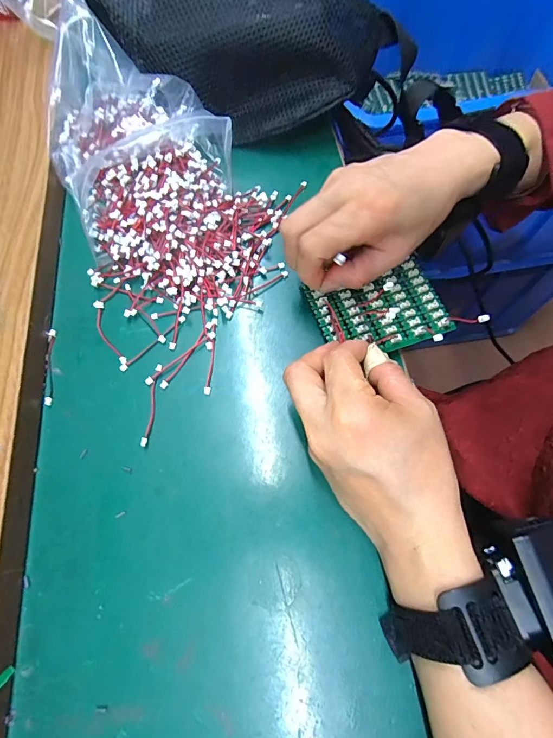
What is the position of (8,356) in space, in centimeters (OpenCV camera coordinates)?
(-17.4, -0.8, 25.3)

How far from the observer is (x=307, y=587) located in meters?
0.226

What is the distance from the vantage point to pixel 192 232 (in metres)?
0.294

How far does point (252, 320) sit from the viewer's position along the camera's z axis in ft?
0.957

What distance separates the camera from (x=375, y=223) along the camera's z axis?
0.221 meters

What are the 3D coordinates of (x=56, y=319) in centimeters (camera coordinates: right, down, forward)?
(-16.4, -3.7, 29.0)

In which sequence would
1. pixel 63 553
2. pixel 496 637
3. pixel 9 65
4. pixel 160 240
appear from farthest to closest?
pixel 9 65 > pixel 160 240 > pixel 63 553 > pixel 496 637

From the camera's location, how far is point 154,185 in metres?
0.291

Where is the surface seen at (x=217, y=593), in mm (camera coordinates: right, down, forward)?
(-34, 129, 224)

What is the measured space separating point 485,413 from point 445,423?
0.035 m

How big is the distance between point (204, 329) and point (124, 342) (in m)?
0.059

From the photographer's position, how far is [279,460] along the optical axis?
25.1cm

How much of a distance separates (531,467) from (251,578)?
249 mm

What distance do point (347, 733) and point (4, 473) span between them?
0.233 meters

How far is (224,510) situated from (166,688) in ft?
0.306

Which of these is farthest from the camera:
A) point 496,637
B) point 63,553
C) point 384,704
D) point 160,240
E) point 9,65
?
point 9,65

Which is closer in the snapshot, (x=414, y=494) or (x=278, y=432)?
(x=414, y=494)

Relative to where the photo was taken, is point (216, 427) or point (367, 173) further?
point (216, 427)

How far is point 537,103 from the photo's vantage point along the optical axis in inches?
10.37

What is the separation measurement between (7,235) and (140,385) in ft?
0.505

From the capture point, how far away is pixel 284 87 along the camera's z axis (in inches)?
12.67

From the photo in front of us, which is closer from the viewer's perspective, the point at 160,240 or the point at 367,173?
the point at 367,173

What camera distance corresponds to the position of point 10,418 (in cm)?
23.7
